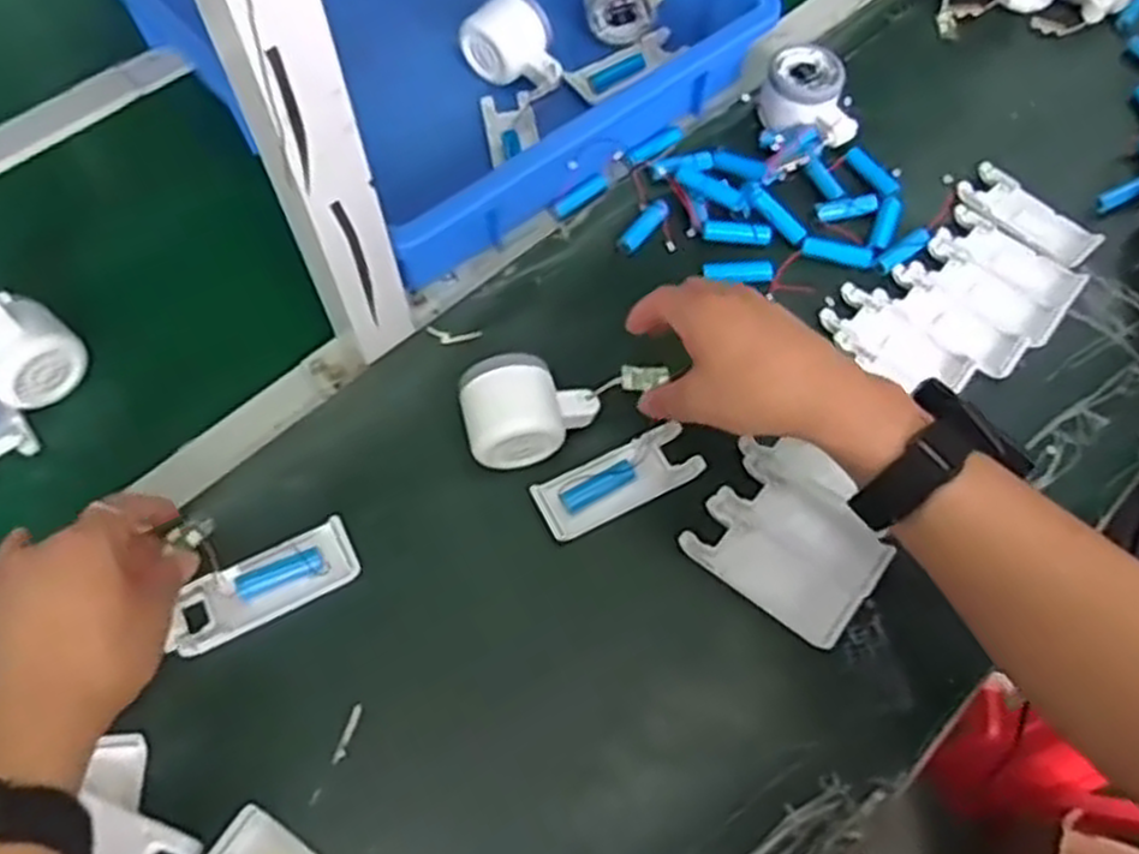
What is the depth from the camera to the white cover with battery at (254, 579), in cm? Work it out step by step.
Edge pixels: (169, 637), (355, 551)
Actual size across the view ~ 11.8 cm
Size in pixels = sqrt((355 - 169)**2 + (637 - 551)**2) = 205 px
Focal length ~ 900 px
Depth = focal length * actual size / size in pixels = 900 * 11.8 / 205 = 51.8 cm
